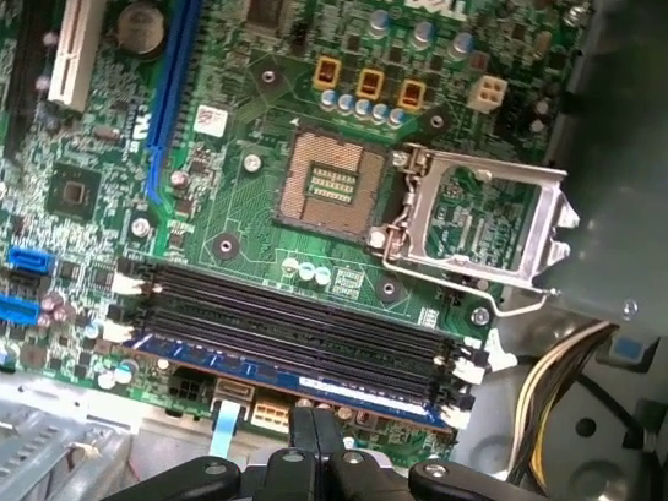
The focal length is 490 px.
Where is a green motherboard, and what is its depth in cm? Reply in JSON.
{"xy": [255, 180], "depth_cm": 21.3}
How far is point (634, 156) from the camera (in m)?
0.166
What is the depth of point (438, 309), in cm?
21.8
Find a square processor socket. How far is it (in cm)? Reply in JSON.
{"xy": [334, 175], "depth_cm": 21.1}
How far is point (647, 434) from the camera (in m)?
0.230
